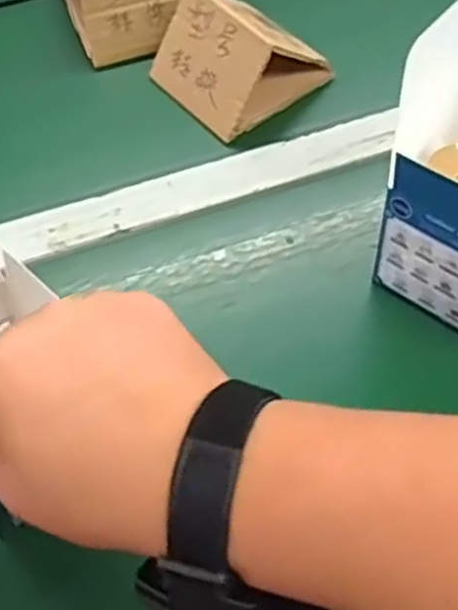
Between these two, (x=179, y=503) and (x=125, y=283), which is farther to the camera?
(x=125, y=283)

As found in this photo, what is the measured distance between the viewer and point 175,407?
28.1 cm

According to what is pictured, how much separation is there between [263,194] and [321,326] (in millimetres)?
110

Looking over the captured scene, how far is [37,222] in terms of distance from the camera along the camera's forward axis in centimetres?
54.7

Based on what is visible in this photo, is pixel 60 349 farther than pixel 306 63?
No

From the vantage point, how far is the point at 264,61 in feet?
1.83

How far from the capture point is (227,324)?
0.50 m

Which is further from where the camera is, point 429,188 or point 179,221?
point 179,221

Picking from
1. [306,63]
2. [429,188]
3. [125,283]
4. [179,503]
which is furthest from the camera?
[306,63]

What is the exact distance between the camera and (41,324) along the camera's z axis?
0.944 feet

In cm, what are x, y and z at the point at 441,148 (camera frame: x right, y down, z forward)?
(12.5, -9.3, 46.1)

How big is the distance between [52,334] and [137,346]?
0.03 m

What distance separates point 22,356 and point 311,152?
0.36m

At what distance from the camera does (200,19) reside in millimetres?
586

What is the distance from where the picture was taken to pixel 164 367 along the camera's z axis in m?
0.29

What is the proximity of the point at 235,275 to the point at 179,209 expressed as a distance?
6.8 centimetres

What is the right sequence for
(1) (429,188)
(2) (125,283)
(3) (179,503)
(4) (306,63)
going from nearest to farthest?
1. (3) (179,503)
2. (1) (429,188)
3. (2) (125,283)
4. (4) (306,63)

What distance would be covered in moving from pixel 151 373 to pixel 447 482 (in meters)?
0.11

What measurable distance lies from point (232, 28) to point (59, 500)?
40.3 cm

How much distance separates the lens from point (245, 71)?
57.0 centimetres

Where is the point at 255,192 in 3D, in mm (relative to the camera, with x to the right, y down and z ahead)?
(19, -81, 562)

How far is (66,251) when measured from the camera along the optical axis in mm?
537

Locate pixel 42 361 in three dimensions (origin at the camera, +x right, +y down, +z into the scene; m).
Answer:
(-0.067, 0.020, 0.281)
